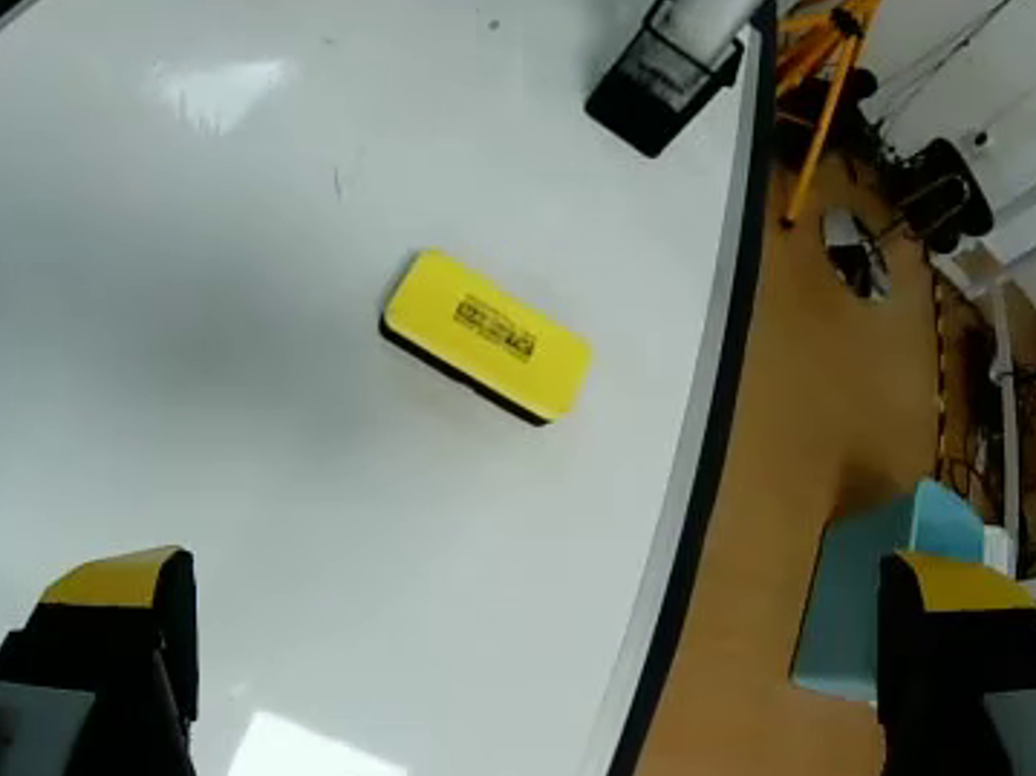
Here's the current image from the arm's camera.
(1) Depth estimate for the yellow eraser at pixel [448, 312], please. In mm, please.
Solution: 310
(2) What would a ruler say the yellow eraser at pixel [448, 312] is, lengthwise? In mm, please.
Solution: 109
